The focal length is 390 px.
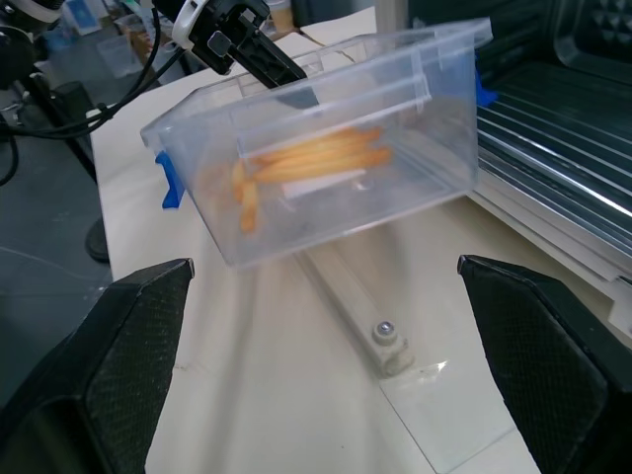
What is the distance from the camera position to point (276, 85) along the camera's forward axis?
304mm

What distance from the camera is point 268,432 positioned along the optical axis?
0.21 meters

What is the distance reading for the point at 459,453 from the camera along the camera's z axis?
18.5 cm

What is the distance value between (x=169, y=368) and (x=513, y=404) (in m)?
0.07

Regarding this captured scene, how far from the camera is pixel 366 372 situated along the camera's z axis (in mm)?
223

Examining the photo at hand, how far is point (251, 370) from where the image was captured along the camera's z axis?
24.1 centimetres

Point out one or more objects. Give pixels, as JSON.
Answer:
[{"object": "lowered glass door", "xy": [394, 386]}]

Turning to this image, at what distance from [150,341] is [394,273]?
0.701 feet

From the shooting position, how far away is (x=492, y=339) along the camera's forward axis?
87 mm

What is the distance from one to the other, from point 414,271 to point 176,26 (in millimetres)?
236

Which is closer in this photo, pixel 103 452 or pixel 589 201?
pixel 103 452

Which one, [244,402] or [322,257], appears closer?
[244,402]

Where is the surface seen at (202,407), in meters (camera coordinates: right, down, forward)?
(-0.063, 0.102, 0.231)

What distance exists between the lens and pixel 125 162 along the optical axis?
1.567ft

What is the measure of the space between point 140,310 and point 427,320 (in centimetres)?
19.8

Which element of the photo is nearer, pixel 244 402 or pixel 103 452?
pixel 103 452

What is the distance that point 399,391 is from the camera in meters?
0.21

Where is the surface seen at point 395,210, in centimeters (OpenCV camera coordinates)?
(4.9, -1.4, 22.3)
